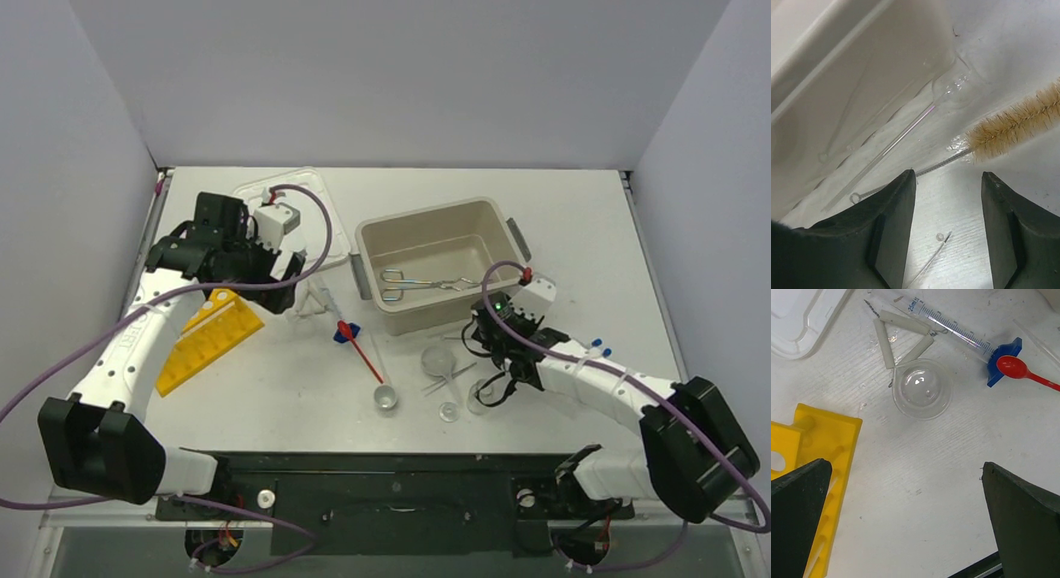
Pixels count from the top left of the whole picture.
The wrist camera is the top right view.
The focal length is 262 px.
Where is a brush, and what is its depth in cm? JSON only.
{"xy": [1037, 117], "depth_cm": 18.4}
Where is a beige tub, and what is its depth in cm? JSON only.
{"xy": [790, 90], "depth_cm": 6.6}
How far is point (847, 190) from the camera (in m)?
0.218
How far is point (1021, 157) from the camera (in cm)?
18.8
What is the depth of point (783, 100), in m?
0.068
